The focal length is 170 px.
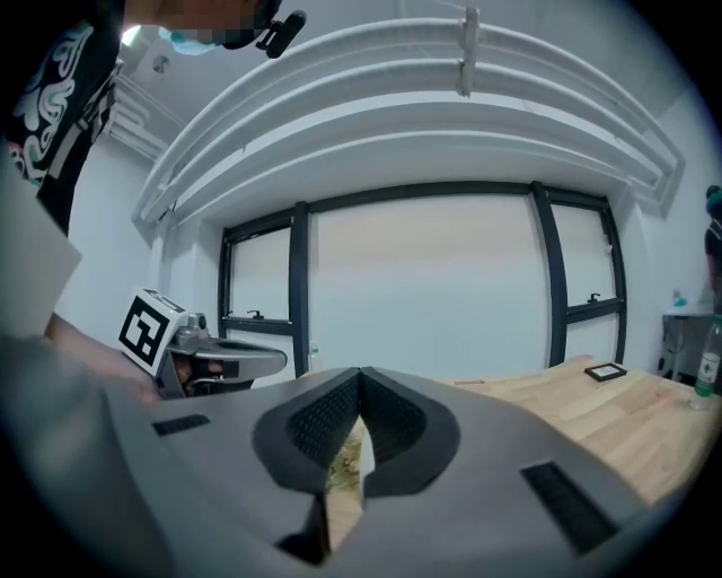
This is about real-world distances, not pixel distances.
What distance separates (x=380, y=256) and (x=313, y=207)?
638mm

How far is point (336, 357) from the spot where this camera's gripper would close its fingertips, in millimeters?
1103

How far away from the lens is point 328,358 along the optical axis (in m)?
1.117

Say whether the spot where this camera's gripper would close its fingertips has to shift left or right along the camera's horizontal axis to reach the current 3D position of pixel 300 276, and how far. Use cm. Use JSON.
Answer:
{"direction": "left", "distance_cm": 41.0}

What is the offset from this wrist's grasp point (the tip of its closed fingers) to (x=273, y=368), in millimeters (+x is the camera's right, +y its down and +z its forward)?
(-101, 49, 75)

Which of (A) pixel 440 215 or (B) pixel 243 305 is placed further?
(B) pixel 243 305

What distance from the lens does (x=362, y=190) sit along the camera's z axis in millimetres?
1075

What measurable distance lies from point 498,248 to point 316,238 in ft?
4.060

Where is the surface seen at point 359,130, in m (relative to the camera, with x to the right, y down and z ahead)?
(-0.015, -0.895, 0.785)

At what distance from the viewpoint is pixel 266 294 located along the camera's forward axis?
1.256 m

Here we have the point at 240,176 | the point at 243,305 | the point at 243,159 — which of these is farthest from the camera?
the point at 243,305

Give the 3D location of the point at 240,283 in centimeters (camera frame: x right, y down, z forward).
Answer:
(-109.3, -1.0, 135.0)

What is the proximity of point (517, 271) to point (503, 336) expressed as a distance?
42.1cm

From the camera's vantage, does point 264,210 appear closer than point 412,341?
No

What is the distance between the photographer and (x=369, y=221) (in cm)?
111.3

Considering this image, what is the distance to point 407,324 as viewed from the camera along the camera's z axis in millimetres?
1008

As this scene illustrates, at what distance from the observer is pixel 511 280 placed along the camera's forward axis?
0.864 meters

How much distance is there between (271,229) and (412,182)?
1.112 metres

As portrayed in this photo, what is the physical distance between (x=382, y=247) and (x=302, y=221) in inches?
23.96

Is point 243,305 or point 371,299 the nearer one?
point 371,299

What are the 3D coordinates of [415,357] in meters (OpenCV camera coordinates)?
(0.332, 0.447, 0.981)

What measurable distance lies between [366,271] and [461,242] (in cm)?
64.0

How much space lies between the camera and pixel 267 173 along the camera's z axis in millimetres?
954

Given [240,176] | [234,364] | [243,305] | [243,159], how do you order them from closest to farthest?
[234,364] → [243,159] → [240,176] → [243,305]

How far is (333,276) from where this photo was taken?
1148 millimetres

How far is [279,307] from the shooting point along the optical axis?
1.214 metres

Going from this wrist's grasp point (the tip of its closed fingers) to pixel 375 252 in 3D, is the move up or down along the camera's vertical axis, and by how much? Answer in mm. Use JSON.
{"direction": "up", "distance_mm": 265}
